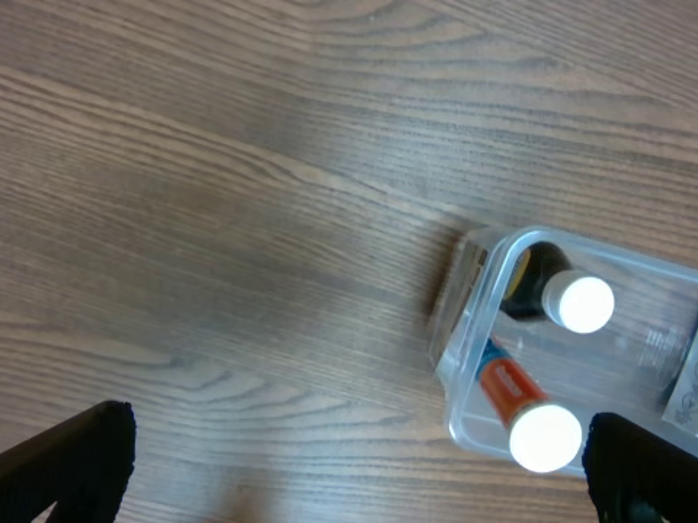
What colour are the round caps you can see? The round caps are white.
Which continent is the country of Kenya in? Kenya is in Africa.
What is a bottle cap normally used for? A bottle cap is used to close a bottle so its contents don't spill out.
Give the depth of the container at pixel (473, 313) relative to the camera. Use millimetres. 266 millimetres
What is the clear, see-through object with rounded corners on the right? It is a clear plastic container.
